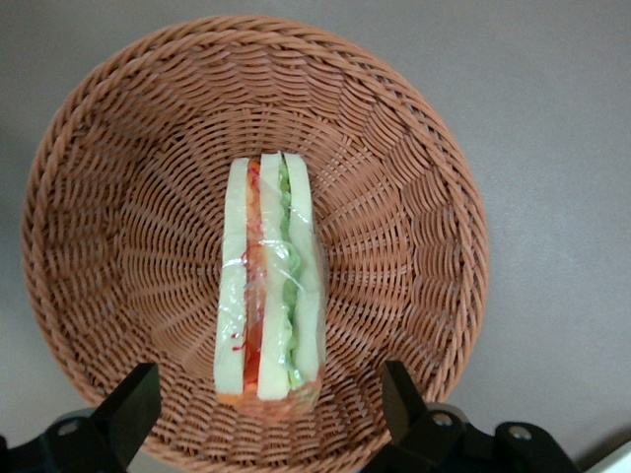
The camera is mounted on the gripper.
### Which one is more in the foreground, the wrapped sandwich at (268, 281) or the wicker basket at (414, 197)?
The wrapped sandwich sits closer.

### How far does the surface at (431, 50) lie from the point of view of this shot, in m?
I'd say 0.24 meters.

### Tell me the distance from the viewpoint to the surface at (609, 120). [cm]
Its depth is about 24 centimeters.

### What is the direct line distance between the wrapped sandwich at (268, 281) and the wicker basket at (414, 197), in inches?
Approximately 4 inches.

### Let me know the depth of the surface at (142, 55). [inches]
Looks like 9 inches.

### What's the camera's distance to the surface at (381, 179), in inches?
It's roughly 10 inches from the lens.

